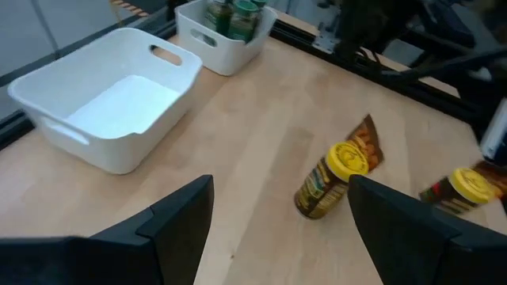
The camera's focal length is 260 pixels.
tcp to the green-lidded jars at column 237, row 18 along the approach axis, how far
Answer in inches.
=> roughly 17.0 inches
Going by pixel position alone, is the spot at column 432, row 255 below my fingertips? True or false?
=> true
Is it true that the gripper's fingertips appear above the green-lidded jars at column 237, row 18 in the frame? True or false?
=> false
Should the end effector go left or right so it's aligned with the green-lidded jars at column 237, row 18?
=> left
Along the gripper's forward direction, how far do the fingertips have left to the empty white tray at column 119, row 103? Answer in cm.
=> roughly 28.9 centimetres
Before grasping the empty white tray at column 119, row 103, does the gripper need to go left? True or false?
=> true
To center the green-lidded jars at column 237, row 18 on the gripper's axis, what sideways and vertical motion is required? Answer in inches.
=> 1.8 inches left, then 4.5 inches up
